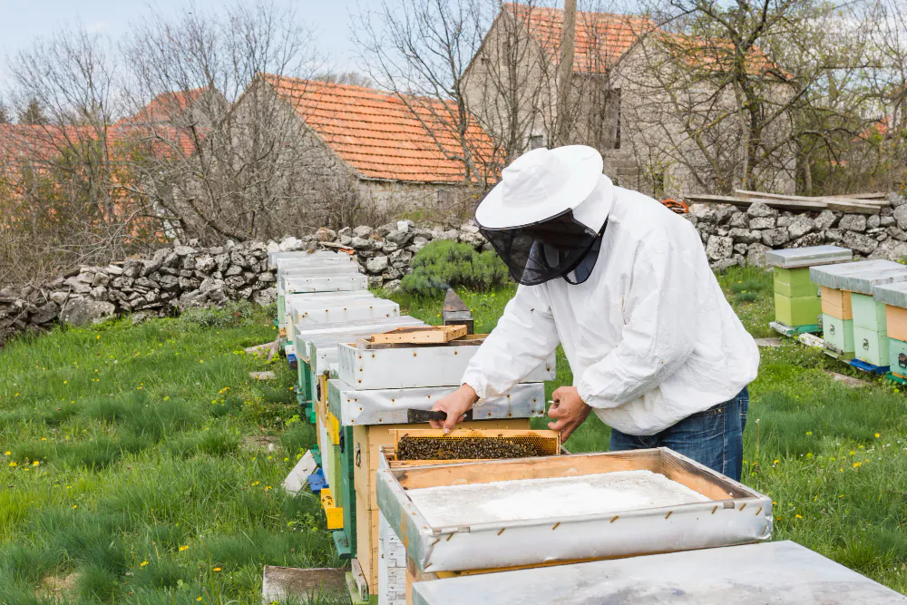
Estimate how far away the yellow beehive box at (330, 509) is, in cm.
302.1
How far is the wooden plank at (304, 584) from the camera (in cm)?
308.8
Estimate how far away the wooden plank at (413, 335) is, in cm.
279.7
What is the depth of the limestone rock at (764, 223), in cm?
1007.0
